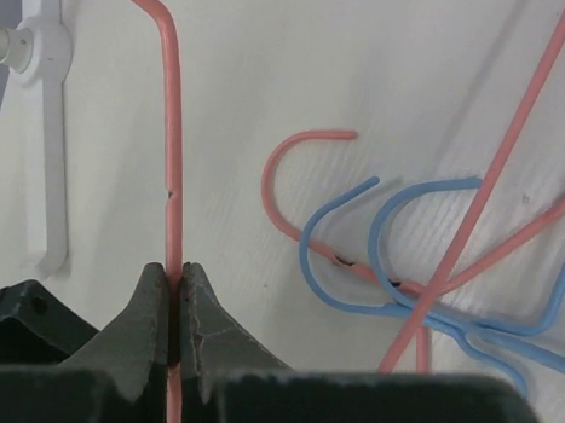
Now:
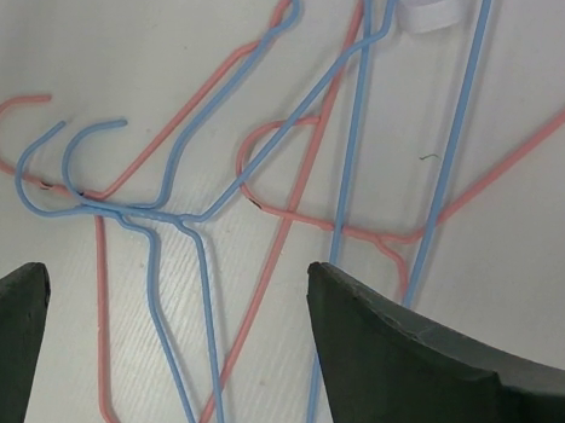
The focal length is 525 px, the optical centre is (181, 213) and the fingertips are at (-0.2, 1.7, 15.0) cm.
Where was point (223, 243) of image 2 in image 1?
out of view
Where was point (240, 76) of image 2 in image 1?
out of view
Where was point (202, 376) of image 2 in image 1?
out of view
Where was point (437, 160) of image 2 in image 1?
out of view
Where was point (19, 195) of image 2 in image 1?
[303, 269]
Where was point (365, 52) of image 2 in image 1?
out of view
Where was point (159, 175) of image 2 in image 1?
[541, 279]
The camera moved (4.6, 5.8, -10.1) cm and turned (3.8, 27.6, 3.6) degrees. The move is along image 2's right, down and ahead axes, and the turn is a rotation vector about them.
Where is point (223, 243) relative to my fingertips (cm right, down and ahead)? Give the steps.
Match in image 1: out of view, so can't triangulate
Estimated depth ≈ 31.8 cm
Right of the camera = (x − centre x) × depth ÷ focal length = (223 − 181) × 31.8 ÷ 525 = 2.5 cm
Down from the camera = (y − centre y) × depth ÷ focal length = (243 − 213) × 31.8 ÷ 525 = 1.8 cm
Offset = (right, down, depth) − fingertips = (2.5, 1.8, 31.8) − (-0.2, 1.7, 15.0) = (2.7, 0.1, 16.8) cm
Between the fingers? no
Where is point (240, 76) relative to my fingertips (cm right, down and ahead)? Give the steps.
Match in image 1: out of view, so can't triangulate
Estimated depth ≈ 31.6 cm
Right of the camera = (x − centre x) × depth ÷ focal length = (240 − 181) × 31.6 ÷ 525 = 3.6 cm
Down from the camera = (y − centre y) × depth ÷ focal length = (76 − 213) × 31.6 ÷ 525 = -8.2 cm
Offset = (right, down, depth) − fingertips = (3.6, -8.2, 31.6) − (-0.2, 1.7, 15.0) = (3.8, -9.9, 16.6) cm
Between the fingers? no
